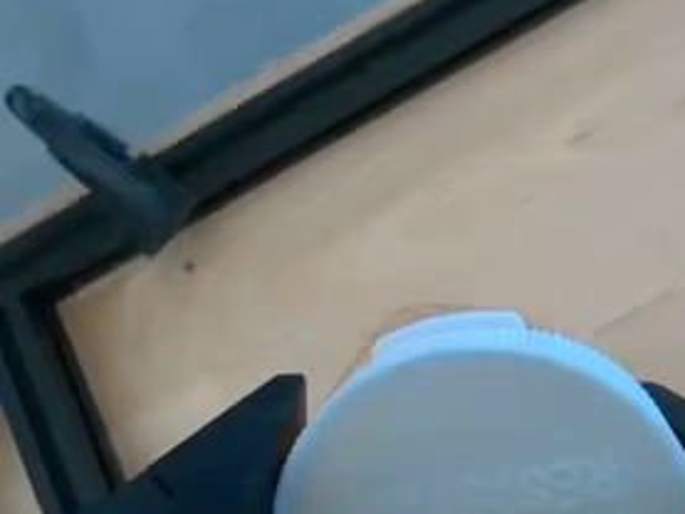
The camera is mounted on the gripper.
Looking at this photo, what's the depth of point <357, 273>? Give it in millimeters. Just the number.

264

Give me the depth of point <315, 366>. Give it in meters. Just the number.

0.261

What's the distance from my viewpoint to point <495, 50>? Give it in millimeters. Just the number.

268

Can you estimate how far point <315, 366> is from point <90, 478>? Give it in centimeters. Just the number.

7.8

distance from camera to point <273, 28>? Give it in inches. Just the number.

50.1

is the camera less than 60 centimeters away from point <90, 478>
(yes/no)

Yes

